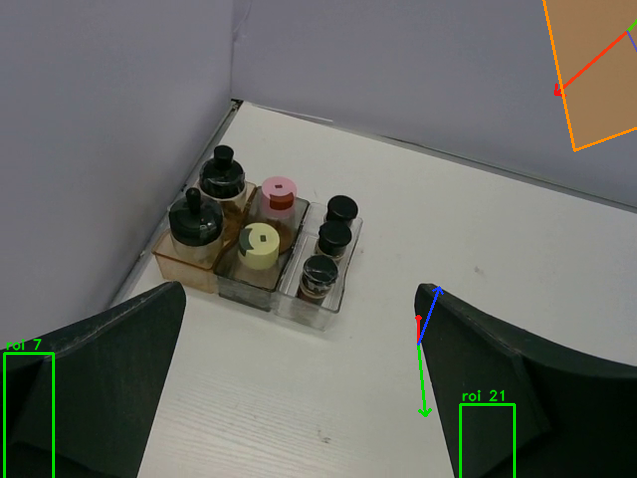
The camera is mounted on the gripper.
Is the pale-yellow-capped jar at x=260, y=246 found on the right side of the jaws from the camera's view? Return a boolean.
false
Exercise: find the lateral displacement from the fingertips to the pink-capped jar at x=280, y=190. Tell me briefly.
About 4.0 cm left.
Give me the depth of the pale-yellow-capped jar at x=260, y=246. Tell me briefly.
Maybe 44.5 cm.
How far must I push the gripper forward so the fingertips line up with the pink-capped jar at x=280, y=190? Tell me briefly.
29.0 cm in the pointing direction.
